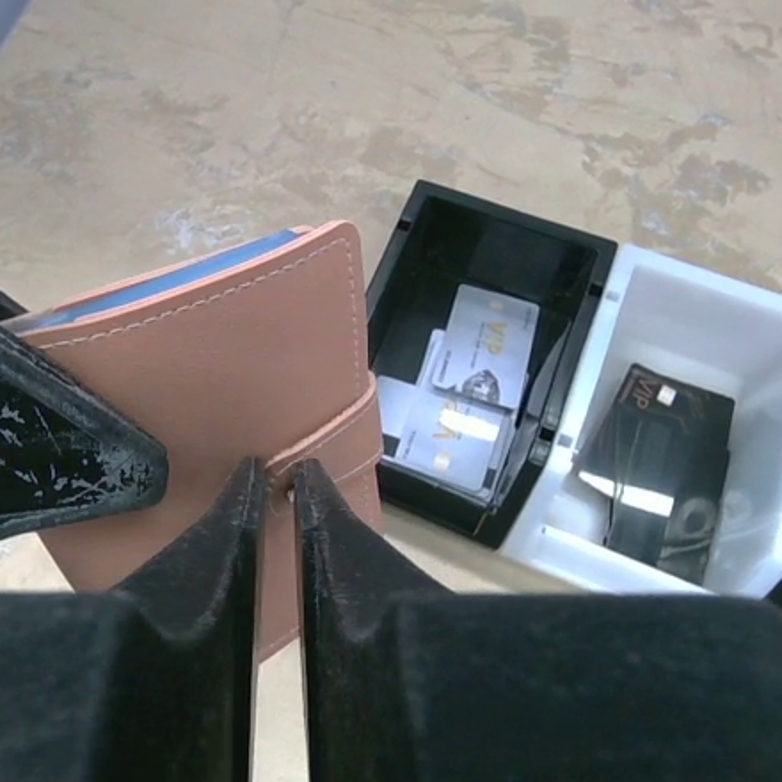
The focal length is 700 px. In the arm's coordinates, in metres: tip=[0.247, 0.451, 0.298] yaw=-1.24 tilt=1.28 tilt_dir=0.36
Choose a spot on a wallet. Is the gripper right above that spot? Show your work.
Wallet: pixel (230, 354)
Spot straight below the gripper: (325, 605)
Offset right in the picture ≈ -0.007 m
Offset up in the picture ≈ 0.015 m
Picture right, in the arm's axes = (cos(yaw), sin(yaw)) = (cos(-1.24), sin(-1.24)) = (0.325, -0.946)
Picture up, in the arm's axes = (-sin(yaw), cos(yaw)) = (0.946, 0.325)
Move = offset right · picture right + offset up · picture up = -0.007 · (0.325, -0.946) + 0.015 · (0.946, 0.325) = (0.012, 0.011) m
Goal = tip + move = (0.247, 0.451) + (0.012, 0.011) = (0.259, 0.462) m
Length of the move = √(0.012² + 0.011²) = 0.016 m
Lined up (within 0.02 m)? 0.016 < 0.02, so yes
